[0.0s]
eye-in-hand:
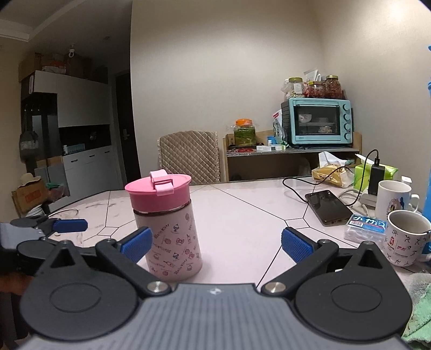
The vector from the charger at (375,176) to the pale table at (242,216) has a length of 33.4 centimetres.
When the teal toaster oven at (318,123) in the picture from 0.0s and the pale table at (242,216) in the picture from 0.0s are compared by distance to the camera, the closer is the pale table.
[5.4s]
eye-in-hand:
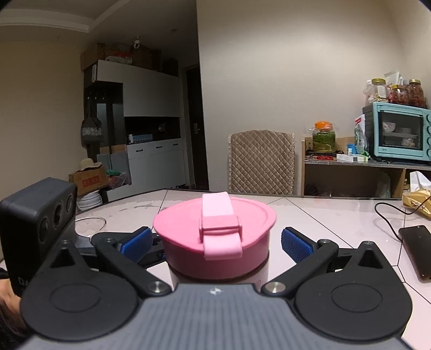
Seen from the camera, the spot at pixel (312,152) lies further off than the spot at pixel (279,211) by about 54.1 centimetres.
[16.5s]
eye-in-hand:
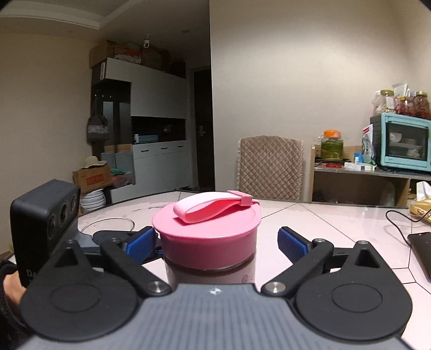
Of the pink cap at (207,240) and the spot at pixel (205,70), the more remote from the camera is the spot at pixel (205,70).
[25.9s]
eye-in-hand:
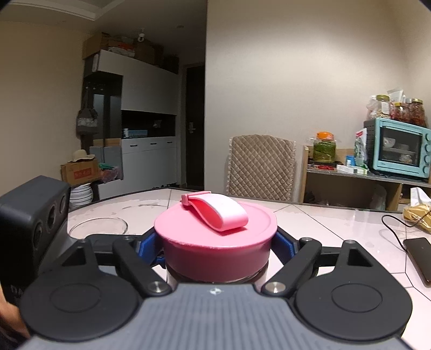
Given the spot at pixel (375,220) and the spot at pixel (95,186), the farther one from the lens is the spot at pixel (95,186).
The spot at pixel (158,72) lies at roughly 249.8 centimetres from the camera.
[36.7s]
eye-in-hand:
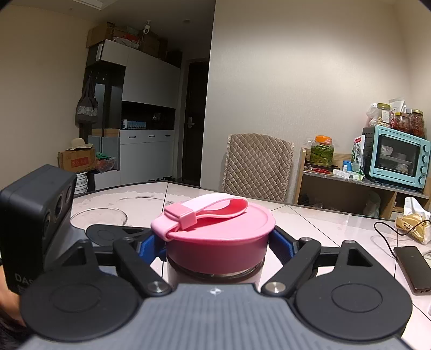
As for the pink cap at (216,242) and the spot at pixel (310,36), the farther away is the spot at pixel (310,36).
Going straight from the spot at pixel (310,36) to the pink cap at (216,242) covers 154.9 centimetres.
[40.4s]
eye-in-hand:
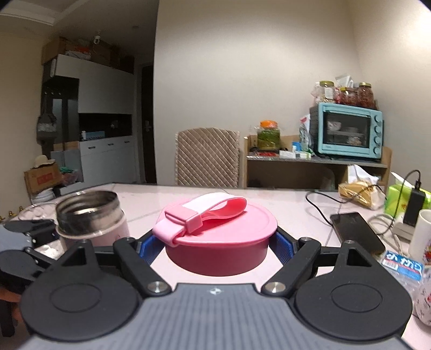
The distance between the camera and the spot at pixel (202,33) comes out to 120.9 centimetres.
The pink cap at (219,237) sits 11.2 centimetres from the camera.
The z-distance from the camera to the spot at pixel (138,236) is 35.3 centimetres.
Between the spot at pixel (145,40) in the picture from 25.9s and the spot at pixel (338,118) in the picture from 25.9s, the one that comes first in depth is the spot at pixel (338,118) in the picture from 25.9s.
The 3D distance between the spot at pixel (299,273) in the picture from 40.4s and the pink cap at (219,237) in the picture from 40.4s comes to 5.7 centimetres.
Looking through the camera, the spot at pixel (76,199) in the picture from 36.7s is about 47.9 centimetres away.
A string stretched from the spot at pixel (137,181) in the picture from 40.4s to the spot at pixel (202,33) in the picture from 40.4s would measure 250.8 centimetres.
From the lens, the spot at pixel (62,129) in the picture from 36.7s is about 168.7 centimetres away.
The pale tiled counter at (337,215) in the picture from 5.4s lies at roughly 41.5 centimetres from the camera.
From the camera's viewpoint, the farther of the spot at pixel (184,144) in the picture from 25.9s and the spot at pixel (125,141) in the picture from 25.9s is the spot at pixel (184,144) in the picture from 25.9s.
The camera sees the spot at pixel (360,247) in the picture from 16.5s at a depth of 7.6 centimetres.
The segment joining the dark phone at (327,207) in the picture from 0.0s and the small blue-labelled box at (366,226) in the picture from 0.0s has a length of 13.3 centimetres.
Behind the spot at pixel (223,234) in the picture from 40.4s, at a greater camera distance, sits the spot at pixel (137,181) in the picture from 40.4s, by 299.9 centimetres.
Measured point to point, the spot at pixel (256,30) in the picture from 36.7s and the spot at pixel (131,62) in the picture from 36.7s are 159.2 centimetres apart.
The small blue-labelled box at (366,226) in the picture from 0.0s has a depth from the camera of 26.8 centimetres.
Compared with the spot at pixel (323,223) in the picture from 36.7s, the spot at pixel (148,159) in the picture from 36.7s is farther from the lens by 214.1 centimetres.
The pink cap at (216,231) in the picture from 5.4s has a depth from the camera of 10.6 centimetres.
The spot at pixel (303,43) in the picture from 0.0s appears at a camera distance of 117.8 centimetres.
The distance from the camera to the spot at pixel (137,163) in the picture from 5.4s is 236.7 centimetres.
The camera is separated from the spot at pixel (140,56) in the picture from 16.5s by 208.5 centimetres.
